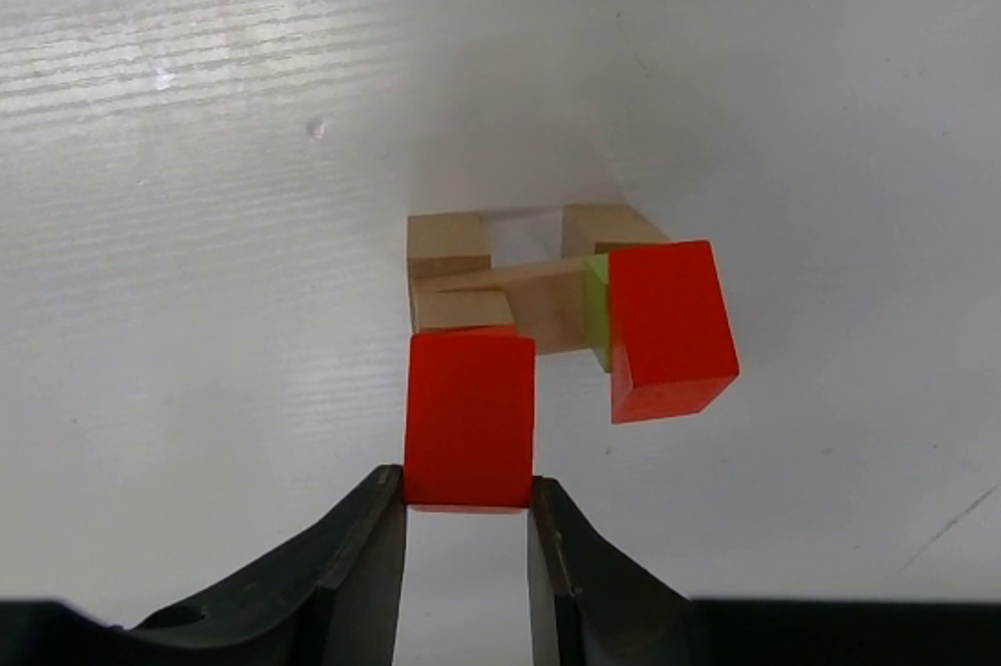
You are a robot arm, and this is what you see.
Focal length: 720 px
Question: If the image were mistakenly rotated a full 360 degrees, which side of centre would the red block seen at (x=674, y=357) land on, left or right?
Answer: right

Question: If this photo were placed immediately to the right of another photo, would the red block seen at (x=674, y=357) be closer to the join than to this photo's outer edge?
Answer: no

